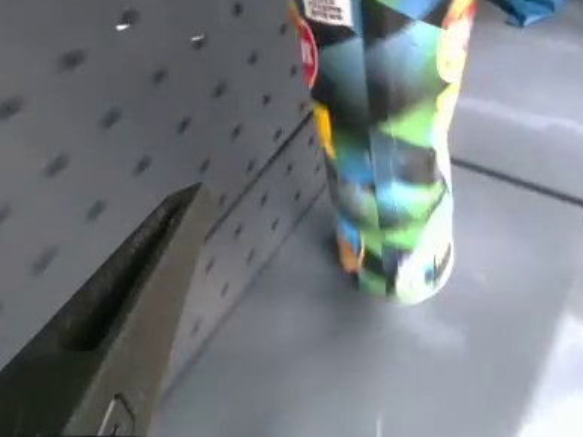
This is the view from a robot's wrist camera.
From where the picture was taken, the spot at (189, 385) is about 11in away.
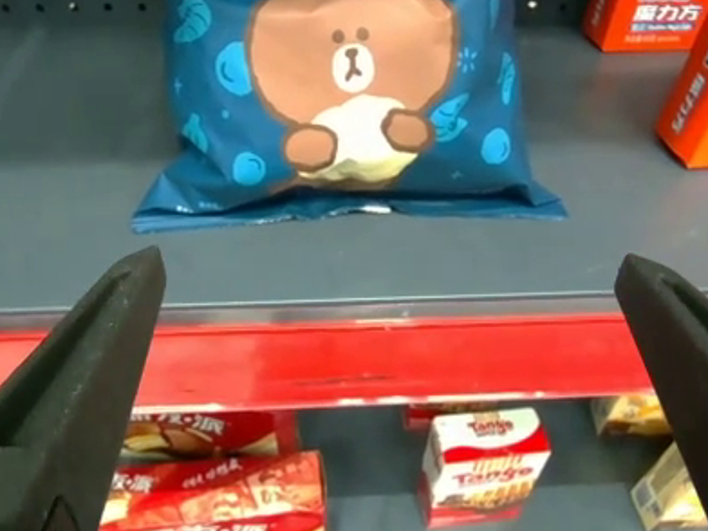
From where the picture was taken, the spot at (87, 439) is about 3in away.
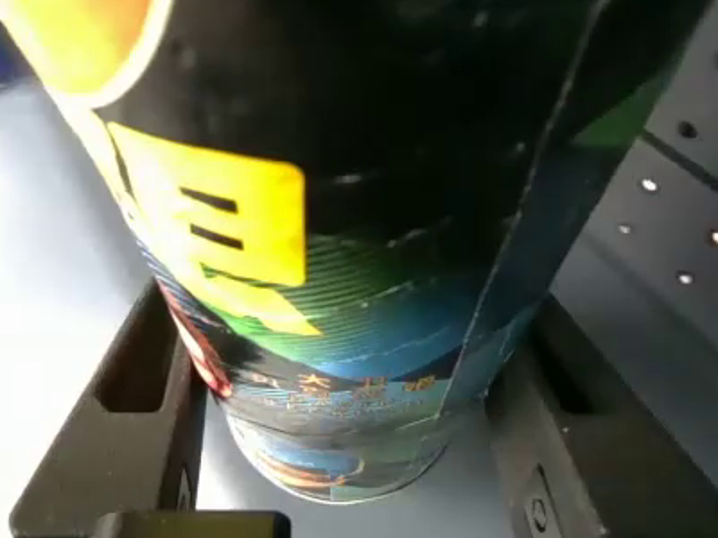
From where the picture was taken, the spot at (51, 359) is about 10in away.
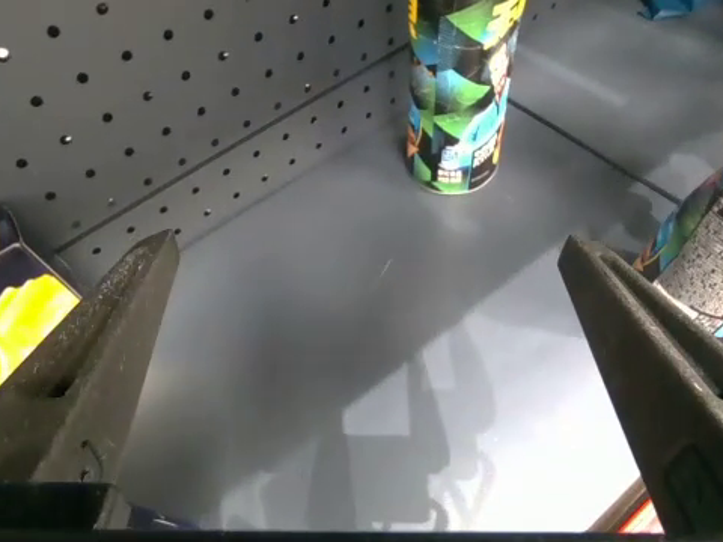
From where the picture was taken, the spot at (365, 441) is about 11in away.
